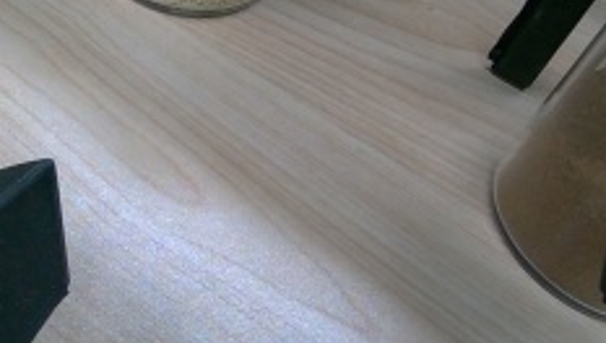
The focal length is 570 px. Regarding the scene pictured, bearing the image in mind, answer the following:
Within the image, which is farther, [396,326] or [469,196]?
[469,196]

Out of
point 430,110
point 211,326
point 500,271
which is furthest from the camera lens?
point 430,110

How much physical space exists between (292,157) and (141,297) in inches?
2.16

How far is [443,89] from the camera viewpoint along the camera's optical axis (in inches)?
7.31

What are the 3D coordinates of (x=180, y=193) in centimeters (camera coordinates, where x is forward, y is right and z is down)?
(13.5, -2.9, 0.5)

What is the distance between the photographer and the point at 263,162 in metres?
0.148

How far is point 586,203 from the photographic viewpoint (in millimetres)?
130

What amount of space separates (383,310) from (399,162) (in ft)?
0.152

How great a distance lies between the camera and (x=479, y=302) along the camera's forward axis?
13.8 cm

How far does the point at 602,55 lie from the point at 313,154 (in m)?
0.072

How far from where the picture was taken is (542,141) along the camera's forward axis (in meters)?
0.140

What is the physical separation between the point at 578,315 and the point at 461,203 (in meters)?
0.039

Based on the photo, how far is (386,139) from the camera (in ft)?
0.540

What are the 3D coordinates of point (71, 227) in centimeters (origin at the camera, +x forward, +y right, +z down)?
(12.3, -5.1, 1.2)

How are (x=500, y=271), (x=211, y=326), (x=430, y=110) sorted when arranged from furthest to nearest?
1. (x=430, y=110)
2. (x=500, y=271)
3. (x=211, y=326)

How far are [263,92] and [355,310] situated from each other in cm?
6.9

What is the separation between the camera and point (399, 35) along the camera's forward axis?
199mm

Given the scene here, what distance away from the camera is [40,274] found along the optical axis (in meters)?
0.083

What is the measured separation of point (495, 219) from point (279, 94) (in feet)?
0.228

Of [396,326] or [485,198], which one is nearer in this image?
[396,326]

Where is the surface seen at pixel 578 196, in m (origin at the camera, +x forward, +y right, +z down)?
(0.131, 0.063, 0.005)

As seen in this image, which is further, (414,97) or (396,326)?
(414,97)

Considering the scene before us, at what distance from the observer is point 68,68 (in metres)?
0.151
